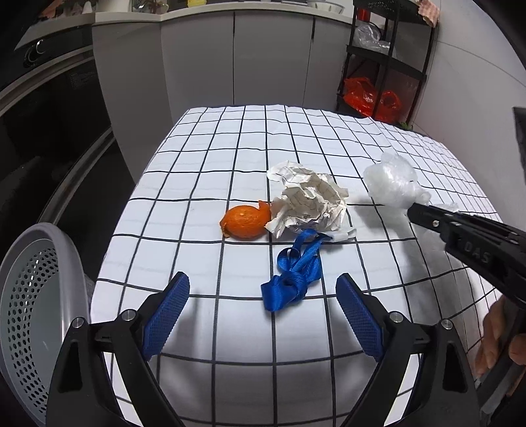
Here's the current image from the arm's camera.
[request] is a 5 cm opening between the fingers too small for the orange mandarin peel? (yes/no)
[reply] No.
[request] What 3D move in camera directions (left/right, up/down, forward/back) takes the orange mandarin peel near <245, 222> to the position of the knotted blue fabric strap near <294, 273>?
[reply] Right by 3.4 cm, down by 3.3 cm, back by 2.5 cm.
